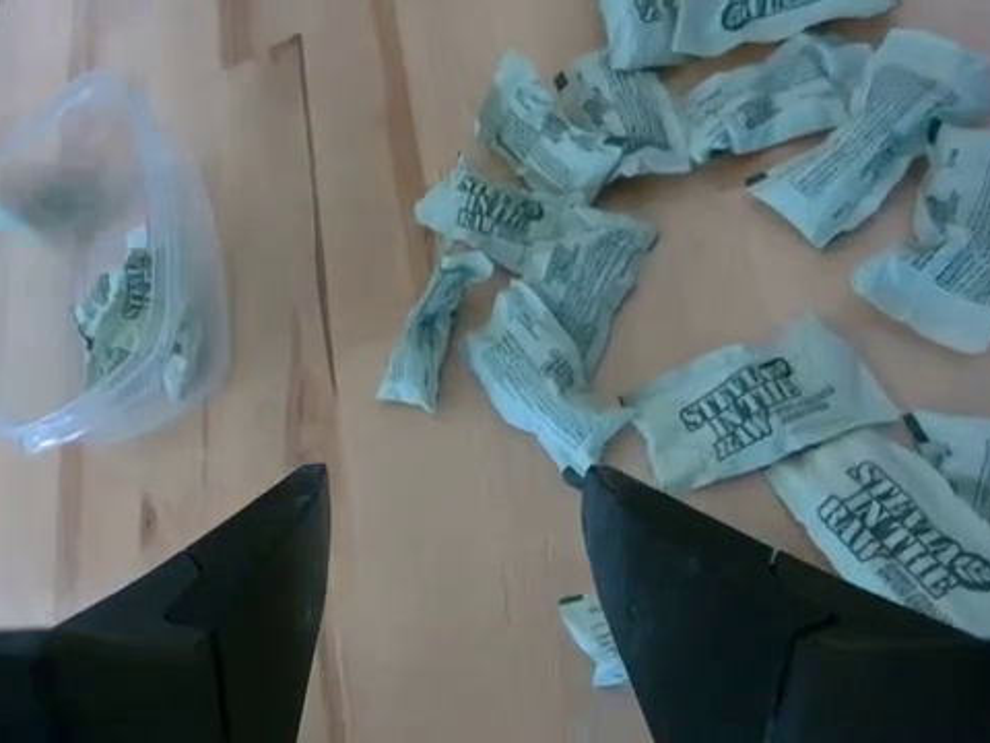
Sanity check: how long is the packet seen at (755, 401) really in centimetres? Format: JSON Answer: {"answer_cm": 5.4}
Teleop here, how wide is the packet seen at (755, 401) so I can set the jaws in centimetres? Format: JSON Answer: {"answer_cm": 3.1}
